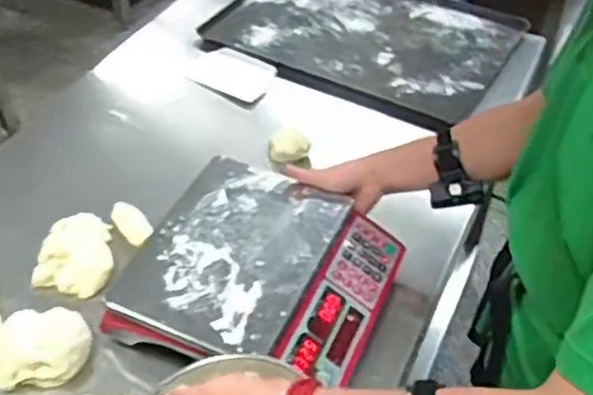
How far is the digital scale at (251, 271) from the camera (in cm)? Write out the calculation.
Opposite edges: (124, 265), (366, 349)
Real size ~ 34.3 cm
Size in the image = sqrt((366 - 124)**2 + (349 - 265)**2) = 256 px
Focal length ~ 690 px
Distance from the camera = focal length * real size / size in the image = 690 * 34.3 / 256 = 92.4 cm
